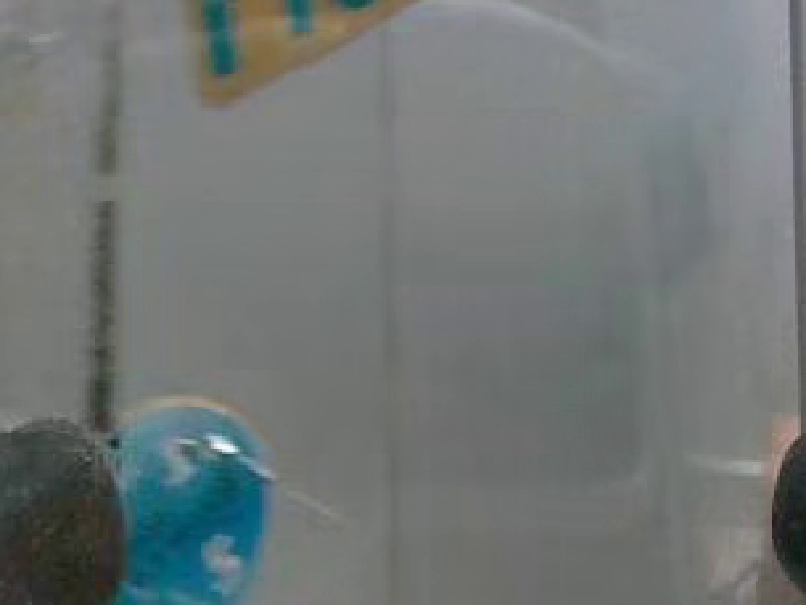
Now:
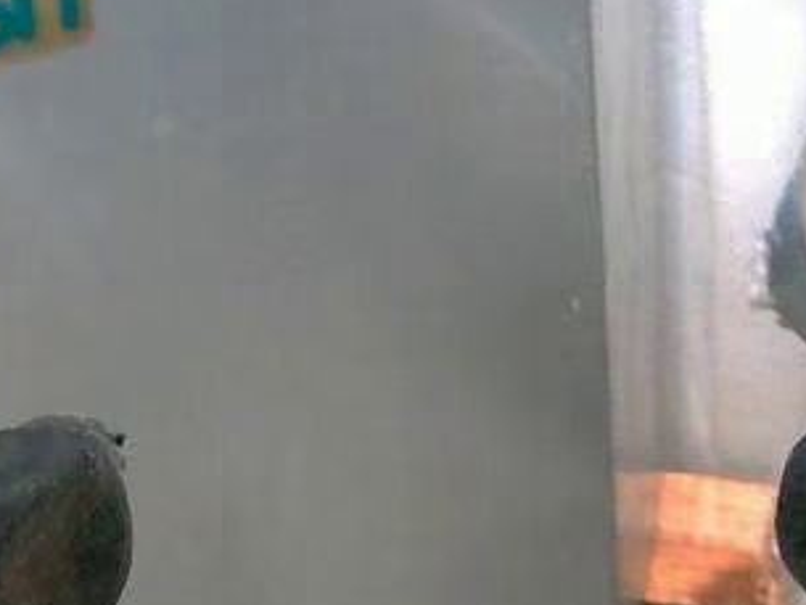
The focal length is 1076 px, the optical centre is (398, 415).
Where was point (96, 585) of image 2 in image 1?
on the gripper
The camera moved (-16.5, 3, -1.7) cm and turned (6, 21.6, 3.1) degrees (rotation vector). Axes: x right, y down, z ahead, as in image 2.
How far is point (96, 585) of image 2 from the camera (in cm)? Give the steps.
Match in image 1: it moves with the camera, so can't triangulate
Estimated depth ≈ 9.5 cm
